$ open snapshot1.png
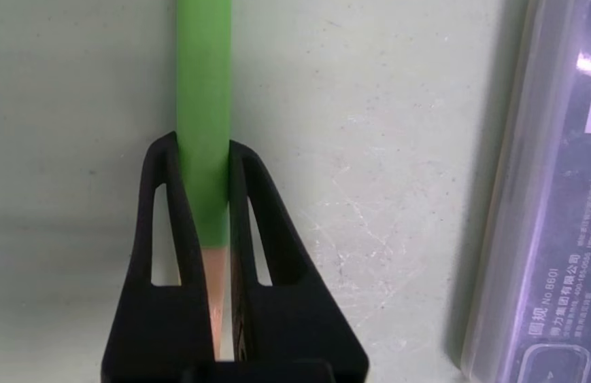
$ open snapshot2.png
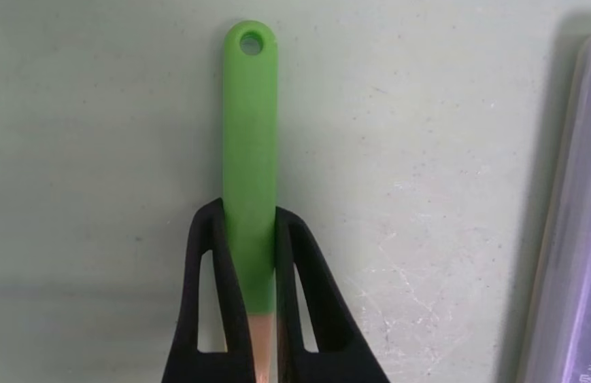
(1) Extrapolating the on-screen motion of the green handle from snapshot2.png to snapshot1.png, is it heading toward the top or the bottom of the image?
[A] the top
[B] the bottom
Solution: A
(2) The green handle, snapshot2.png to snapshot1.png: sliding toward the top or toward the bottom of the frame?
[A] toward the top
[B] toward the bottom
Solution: A
